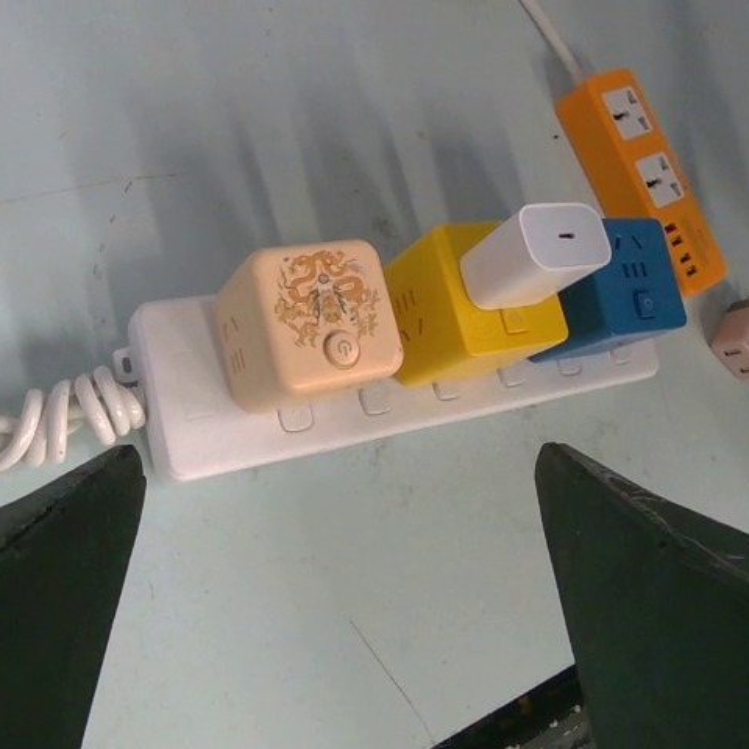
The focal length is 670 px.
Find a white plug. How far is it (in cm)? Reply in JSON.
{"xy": [545, 248], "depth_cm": 24.9}
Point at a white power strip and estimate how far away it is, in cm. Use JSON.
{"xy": [209, 440], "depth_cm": 28.4}
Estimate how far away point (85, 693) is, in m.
0.115
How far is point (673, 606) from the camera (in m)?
0.087
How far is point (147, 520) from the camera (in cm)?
29.7
